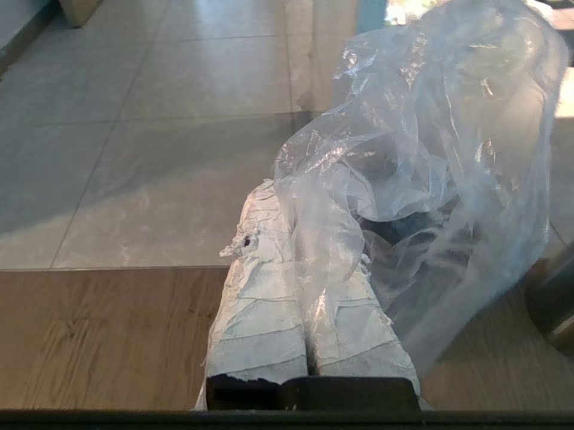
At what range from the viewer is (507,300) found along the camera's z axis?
2.741ft

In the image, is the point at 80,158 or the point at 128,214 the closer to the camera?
the point at 128,214

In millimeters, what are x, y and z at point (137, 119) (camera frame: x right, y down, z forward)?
(-512, -325, 1283)

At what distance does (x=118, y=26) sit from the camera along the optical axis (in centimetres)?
180.9

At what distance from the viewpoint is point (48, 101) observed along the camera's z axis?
1.368m

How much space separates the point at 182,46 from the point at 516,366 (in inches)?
63.64

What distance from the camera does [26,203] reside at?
3.342ft

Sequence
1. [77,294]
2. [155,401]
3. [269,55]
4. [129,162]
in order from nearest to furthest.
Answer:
[155,401] < [77,294] < [129,162] < [269,55]

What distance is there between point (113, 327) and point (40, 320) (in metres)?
0.166

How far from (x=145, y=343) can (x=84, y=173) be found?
59.8 cm

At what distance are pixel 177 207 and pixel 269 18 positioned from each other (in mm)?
1223

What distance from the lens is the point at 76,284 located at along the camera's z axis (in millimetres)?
849

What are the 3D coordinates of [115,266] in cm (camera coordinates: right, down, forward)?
(-40.6, 12.2, 88.3)

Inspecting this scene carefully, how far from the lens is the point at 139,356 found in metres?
0.744

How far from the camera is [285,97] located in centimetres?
135.5

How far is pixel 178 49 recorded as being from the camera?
1.625 meters

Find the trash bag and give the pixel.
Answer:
(427, 150)

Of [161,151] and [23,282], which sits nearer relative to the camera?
[23,282]
